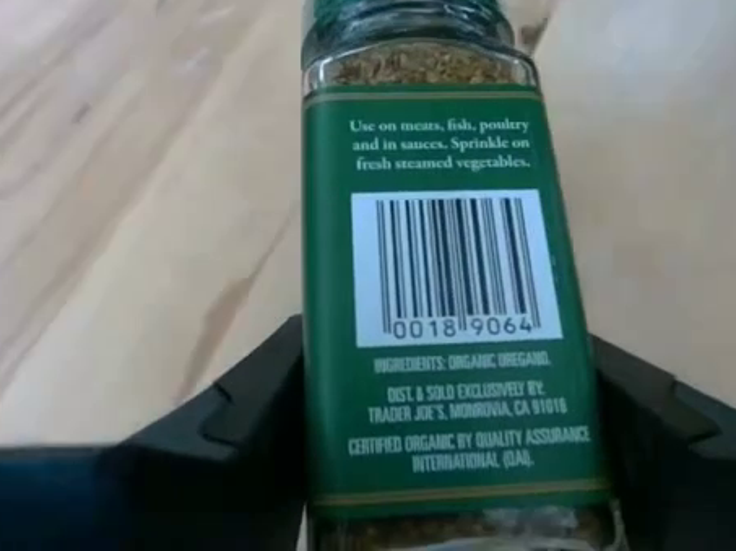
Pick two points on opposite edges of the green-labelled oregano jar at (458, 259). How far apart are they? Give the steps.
Real span ~ 4.1 cm
Opposite edges: (304, 266), (571, 254)
Span in pixels = sqrt((571 - 304)**2 + (266 - 254)**2) = 267 px
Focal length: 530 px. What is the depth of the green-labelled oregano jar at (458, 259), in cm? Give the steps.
Depth = focal length * real span / span in pixels = 530 * 4.1 / 267 = 8.1 cm
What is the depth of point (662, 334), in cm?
14.5
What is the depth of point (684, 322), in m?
0.147
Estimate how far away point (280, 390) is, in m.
0.073
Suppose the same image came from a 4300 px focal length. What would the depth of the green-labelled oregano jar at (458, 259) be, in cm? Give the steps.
Depth = focal length * real span / span in pixels = 4300 * 4.1 / 267 = 66.0 cm
